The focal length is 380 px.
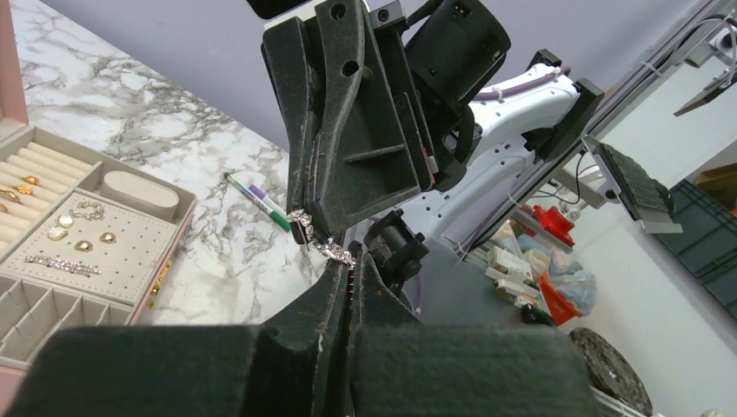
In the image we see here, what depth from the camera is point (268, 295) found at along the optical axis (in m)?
0.500

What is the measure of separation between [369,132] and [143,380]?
0.542ft

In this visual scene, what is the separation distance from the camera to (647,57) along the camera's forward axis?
654 millimetres

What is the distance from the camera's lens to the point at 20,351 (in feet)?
0.865

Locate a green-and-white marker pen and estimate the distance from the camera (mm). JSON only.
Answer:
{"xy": [259, 201], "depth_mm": 612}

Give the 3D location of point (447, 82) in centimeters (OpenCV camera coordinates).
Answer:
(5.1, -8.8, 25.3)

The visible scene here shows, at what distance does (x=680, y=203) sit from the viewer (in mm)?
2321

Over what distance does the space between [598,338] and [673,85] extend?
6.197ft

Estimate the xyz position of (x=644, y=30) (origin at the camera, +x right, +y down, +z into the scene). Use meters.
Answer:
(0.478, -0.320, 0.653)

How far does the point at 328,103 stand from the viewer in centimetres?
15.7

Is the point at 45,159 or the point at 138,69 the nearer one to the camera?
the point at 45,159

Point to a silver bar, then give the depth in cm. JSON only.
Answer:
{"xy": [59, 262], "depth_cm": 30.1}

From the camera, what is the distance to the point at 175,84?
723mm

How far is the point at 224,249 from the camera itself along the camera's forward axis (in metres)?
0.511

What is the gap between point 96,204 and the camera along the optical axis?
0.357 meters

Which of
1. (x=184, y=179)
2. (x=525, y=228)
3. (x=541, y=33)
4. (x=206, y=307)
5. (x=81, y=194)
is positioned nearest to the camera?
(x=81, y=194)

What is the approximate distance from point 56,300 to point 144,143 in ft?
1.108

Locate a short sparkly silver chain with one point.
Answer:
(337, 254)

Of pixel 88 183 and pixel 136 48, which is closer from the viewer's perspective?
pixel 88 183

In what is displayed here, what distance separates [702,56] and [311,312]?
0.838 metres
